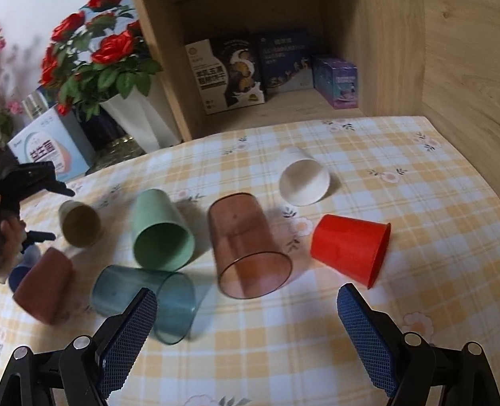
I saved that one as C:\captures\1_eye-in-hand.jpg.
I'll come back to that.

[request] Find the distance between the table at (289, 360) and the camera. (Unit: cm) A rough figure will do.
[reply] 18 cm
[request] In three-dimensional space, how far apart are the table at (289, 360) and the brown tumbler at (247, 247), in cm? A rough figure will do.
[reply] 11 cm
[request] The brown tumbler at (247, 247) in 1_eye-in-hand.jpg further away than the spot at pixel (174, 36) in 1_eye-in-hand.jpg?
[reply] no
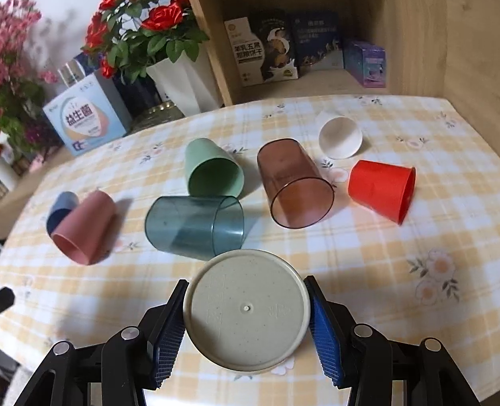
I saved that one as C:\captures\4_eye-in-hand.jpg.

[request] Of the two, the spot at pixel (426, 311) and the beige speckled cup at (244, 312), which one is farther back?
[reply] the spot at pixel (426, 311)
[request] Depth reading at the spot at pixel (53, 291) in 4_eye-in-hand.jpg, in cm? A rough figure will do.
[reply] 28 cm
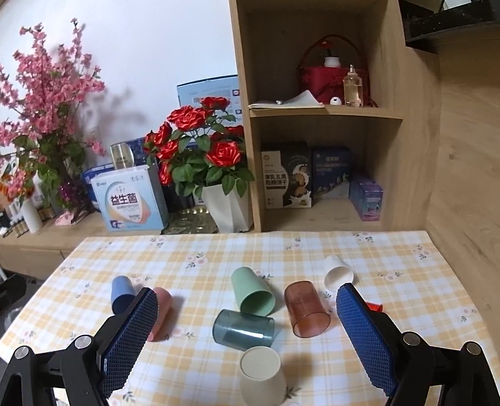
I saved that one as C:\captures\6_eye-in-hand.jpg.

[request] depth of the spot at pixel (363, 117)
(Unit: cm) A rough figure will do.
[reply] 84 cm
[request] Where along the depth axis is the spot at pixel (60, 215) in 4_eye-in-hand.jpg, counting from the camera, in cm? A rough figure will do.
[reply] 32 cm
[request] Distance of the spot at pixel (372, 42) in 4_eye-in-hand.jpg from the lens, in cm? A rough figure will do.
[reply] 53 cm
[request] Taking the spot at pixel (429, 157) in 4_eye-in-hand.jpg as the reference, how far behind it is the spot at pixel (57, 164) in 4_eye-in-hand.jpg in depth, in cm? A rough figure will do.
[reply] 46 cm
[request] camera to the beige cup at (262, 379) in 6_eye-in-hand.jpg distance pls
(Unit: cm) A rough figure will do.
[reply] 23 cm
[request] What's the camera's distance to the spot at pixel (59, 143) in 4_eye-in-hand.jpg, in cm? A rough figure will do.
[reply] 90 cm
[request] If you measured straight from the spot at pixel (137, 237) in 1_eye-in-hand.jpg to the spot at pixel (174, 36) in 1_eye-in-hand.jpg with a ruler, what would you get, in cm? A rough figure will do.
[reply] 48 cm
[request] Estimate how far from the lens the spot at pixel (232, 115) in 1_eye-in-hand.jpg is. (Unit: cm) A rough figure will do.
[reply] 63 cm
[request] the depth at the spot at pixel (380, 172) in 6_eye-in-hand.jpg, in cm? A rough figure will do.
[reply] 73 cm
